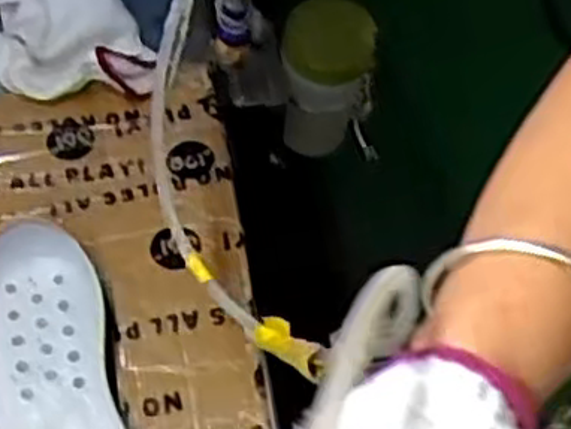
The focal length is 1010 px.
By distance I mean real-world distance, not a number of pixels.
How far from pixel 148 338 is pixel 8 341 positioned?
3.53 inches

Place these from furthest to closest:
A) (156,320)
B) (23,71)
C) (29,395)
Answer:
(23,71) > (156,320) > (29,395)

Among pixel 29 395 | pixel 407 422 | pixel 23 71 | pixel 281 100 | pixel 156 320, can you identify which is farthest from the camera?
pixel 281 100

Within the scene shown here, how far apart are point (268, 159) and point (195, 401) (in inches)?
12.47

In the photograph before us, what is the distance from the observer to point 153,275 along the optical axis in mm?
662

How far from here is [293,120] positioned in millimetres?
860

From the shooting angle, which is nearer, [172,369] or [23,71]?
[172,369]

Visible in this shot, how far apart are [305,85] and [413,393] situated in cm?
59.6

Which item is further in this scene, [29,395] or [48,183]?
[48,183]

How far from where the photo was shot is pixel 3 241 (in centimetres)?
62.5

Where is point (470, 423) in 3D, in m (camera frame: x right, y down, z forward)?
(0.045, 0.051, 0.248)

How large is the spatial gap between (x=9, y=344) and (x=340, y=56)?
361 millimetres

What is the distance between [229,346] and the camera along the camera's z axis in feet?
2.097

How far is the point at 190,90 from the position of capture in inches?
29.07

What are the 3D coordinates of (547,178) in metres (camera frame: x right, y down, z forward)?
(0.080, -0.010, 0.317)

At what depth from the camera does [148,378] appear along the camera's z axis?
0.625 metres

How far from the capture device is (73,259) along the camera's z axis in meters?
0.628

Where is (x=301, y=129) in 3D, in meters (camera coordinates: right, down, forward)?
(0.013, -0.072, 0.878)

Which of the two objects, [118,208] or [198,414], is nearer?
[198,414]

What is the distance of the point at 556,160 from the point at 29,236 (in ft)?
1.292

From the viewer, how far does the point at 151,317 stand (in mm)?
646

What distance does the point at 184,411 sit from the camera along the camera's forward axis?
61.6cm

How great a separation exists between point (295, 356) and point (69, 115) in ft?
1.039
